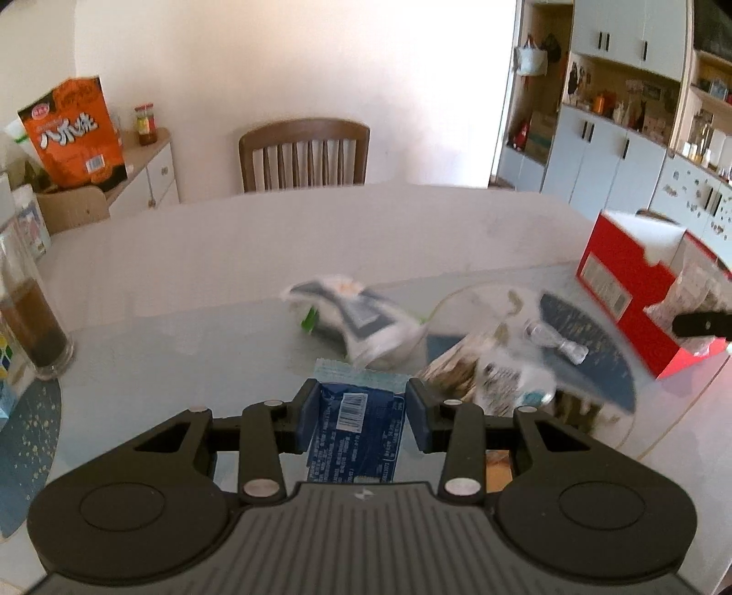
The estimated distance from the surface at (142,266) to the surface at (547,108) is 308.1 centimetres.
The z-distance from the camera to the surface at (423,126) is 116.8 centimetres.
By my estimate, the surface at (201,374) is 27.0 centimetres from the camera.
